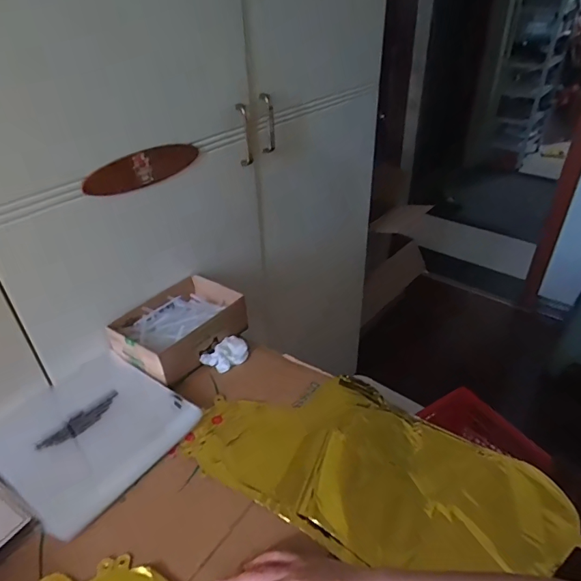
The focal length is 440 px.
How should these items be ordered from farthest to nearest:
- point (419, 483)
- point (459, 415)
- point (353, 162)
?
point (353, 162), point (459, 415), point (419, 483)

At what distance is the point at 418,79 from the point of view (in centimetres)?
254.3

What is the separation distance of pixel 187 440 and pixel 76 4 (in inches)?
24.57

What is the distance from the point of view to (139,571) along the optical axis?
0.435 m

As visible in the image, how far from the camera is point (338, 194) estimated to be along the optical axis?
1276mm

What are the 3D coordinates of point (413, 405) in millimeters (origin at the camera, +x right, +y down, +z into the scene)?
(327, 305, 1146)

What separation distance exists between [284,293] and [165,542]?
1047 mm

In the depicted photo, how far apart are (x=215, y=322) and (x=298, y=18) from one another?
1030 millimetres

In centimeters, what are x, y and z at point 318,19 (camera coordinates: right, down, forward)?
(7.9, -75.1, 121.7)

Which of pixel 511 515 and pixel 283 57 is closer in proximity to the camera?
pixel 511 515

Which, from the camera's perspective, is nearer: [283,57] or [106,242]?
[106,242]

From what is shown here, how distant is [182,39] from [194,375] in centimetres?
51.5

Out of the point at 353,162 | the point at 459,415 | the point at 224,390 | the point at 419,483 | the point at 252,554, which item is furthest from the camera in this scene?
the point at 353,162

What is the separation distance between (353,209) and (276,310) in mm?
426

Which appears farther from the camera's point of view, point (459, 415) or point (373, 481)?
point (459, 415)

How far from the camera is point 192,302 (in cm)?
74.5

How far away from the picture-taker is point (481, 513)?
478 mm

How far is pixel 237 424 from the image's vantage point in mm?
583

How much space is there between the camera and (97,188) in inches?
23.37

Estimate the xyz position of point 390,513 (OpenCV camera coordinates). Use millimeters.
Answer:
(112, 250, 481)

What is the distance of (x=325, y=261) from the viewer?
1.403 metres

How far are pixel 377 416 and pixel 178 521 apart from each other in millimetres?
279

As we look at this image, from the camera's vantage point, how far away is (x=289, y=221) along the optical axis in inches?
55.36
